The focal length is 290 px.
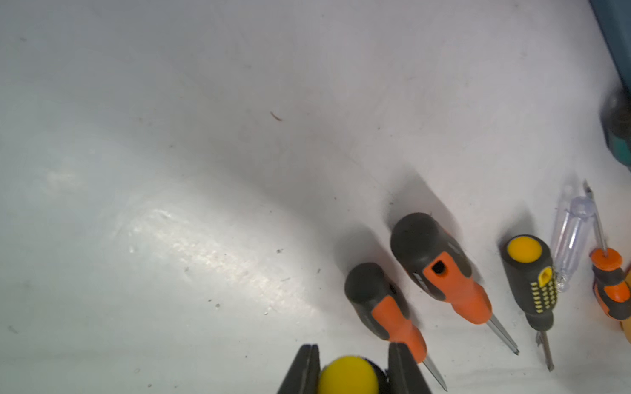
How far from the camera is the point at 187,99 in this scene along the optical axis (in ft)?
0.347

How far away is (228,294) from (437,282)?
99 millimetres

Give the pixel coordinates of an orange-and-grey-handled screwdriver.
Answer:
(384, 312)

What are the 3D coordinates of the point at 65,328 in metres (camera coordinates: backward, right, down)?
(-0.125, -0.097, 0.048)

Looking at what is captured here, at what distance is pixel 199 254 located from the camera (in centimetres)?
12.8

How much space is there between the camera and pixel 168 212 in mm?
119

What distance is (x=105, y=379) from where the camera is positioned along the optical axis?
0.138 meters

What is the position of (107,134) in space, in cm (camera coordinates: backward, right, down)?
(-10.4, -6.8, -2.0)

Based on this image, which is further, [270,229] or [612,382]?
[612,382]

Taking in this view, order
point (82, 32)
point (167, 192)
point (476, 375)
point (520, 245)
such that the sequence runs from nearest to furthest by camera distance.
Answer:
point (82, 32) < point (167, 192) < point (520, 245) < point (476, 375)

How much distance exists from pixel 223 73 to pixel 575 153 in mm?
211

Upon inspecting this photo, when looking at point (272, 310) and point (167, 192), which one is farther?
point (272, 310)

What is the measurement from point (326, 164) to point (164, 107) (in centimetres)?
6.3

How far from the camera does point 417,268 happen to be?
13.1cm

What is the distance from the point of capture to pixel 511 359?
0.784 feet

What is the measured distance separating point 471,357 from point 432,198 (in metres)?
0.150

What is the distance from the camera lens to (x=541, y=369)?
265mm

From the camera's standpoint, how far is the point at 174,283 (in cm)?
13.0
